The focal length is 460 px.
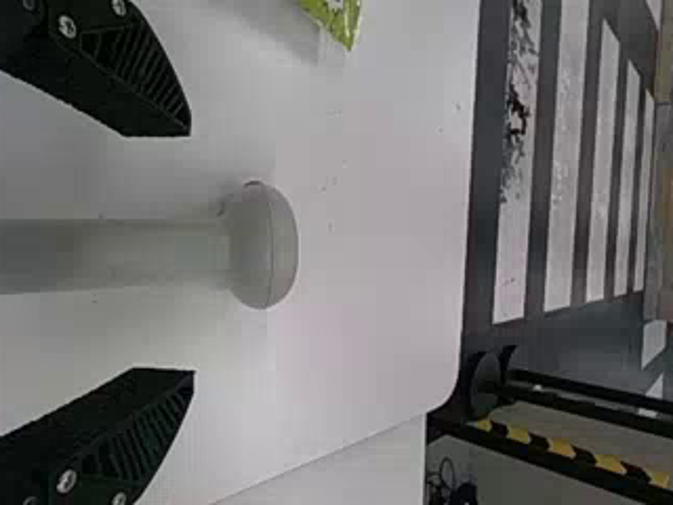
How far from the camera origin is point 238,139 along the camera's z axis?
290 millimetres

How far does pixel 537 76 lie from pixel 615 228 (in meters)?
2.203

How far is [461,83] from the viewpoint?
1.583 feet

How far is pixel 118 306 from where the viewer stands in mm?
243

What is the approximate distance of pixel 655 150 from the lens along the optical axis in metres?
5.354

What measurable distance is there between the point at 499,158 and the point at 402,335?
2.037 metres

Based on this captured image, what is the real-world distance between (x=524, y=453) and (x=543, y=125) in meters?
2.045

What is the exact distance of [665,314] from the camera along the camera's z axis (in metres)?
5.315

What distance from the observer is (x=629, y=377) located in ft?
16.230

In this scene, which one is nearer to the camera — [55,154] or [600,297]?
[55,154]

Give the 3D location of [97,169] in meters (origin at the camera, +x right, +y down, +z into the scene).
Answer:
(-0.119, -0.041, 0.232)

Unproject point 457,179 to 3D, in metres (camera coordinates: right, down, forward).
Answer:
(0.130, -0.078, 0.485)

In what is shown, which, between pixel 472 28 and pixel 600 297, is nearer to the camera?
pixel 472 28

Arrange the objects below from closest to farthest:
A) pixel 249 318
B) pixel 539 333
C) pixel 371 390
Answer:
pixel 249 318
pixel 371 390
pixel 539 333

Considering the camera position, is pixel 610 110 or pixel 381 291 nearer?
pixel 381 291

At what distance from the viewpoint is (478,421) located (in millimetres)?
2186

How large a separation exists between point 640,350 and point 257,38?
6355 mm

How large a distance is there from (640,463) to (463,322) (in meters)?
0.934

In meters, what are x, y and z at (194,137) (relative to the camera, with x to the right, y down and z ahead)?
(-0.082, -0.066, 0.268)

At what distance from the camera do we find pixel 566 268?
3102 millimetres

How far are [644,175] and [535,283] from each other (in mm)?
3350

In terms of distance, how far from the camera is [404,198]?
1.377 feet

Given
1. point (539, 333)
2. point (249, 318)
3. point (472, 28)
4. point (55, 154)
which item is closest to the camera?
point (55, 154)
